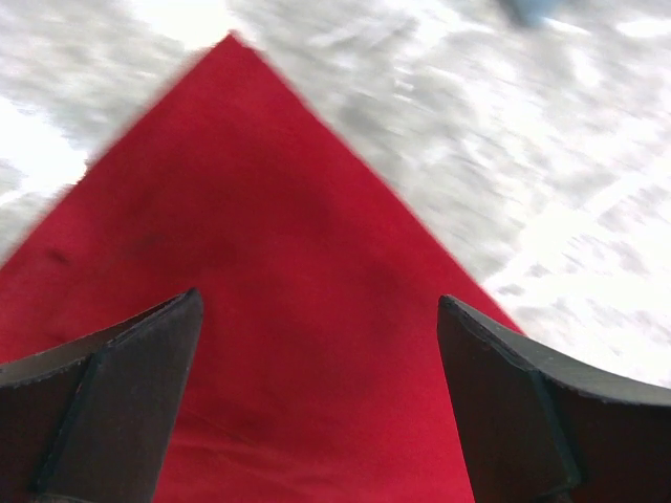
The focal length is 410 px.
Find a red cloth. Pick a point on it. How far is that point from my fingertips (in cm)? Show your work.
Where the fingertips would meet: pixel (317, 303), depth ≈ 14.9 cm
Red cloth: pixel (229, 196), depth ≈ 15.3 cm
Forward = object depth - fingertip depth = 15.3 - 14.9 = 0.4 cm
Right of the fingertips ≈ -3.3 cm
Down from the fingertips ≈ -3.9 cm
Straight-line distance = sqrt(forward^2 + right^2 + down^2) = sqrt(0.4^2 + (-3.3)^2 + (-3.9)^2) = 5.1 cm
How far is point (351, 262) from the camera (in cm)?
17.9
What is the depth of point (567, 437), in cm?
6.5
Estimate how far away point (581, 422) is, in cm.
6.1
